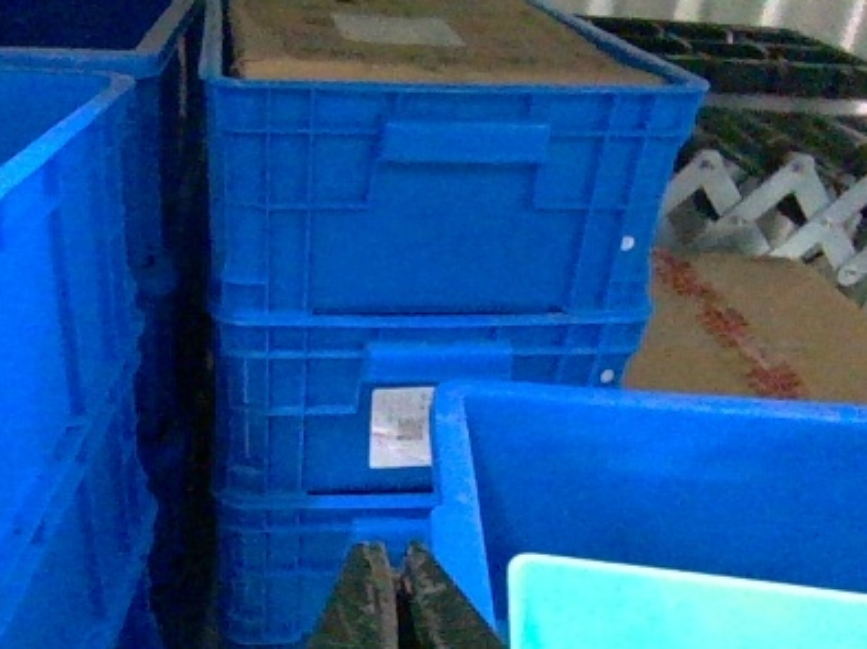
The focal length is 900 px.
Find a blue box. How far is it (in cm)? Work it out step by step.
Pixel: (366, 196)
Endpoints: (211, 155), (670, 173)
Size in pixels = √((670 - 211)² + (173 - 155)²) = 459 px
Physical size ≈ 29.9 cm
Distance = focal length · physical size / size in pixels = 900 · 29.9 / 459 = 58.6 cm
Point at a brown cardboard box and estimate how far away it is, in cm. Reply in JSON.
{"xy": [298, 29], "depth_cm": 66.3}
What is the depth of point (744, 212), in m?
1.063
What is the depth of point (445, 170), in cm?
56.3
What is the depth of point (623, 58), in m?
0.640
